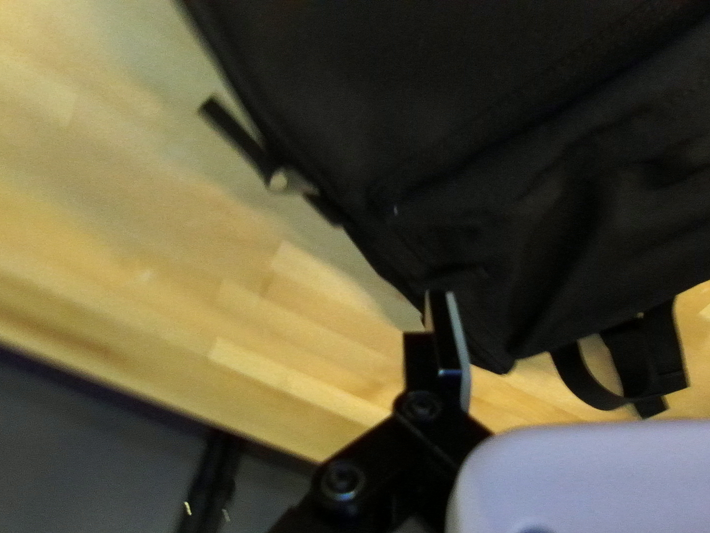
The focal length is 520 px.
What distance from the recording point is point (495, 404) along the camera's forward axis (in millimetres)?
464

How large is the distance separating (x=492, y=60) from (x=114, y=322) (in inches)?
14.60

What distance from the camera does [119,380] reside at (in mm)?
481

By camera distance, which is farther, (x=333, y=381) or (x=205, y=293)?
(x=333, y=381)

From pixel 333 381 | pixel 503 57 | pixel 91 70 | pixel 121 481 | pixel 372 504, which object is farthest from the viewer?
pixel 121 481

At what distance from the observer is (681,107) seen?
192mm

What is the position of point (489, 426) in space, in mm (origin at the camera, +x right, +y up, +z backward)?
(127, -150, -477)

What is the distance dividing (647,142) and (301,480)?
0.587 metres

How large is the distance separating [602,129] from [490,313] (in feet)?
0.433

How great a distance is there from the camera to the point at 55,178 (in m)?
0.379

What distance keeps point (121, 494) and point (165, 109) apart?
0.443 meters

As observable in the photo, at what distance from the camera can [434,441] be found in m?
0.096

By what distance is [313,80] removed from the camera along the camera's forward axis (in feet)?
0.708

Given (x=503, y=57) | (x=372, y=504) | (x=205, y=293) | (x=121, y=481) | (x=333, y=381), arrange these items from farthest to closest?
(x=121, y=481), (x=333, y=381), (x=205, y=293), (x=503, y=57), (x=372, y=504)

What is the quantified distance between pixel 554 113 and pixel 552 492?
0.180m

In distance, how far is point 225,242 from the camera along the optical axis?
0.395 meters

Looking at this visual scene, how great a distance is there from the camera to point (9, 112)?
1.173 feet

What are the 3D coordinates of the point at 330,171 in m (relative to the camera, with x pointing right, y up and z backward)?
(-0.011, 0.043, -0.239)

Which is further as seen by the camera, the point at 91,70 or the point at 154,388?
the point at 154,388

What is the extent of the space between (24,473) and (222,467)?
0.650ft

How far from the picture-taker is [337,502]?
90mm

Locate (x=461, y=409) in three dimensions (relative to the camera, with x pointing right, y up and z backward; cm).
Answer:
(2.2, -2.9, -10.3)

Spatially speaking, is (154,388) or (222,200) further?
(154,388)
